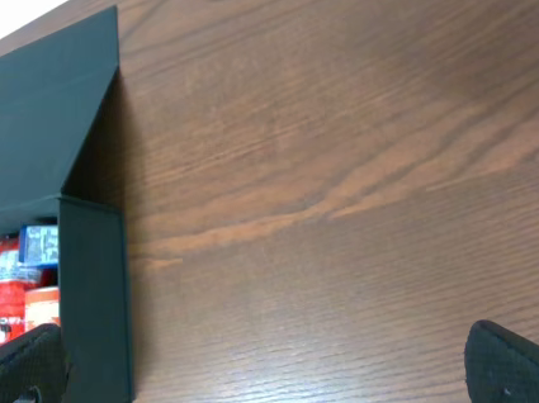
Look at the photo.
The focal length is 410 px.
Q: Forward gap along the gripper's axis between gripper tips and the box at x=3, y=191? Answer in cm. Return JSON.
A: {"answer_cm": 27.4}
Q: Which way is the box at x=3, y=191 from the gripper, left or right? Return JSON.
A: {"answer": "left"}
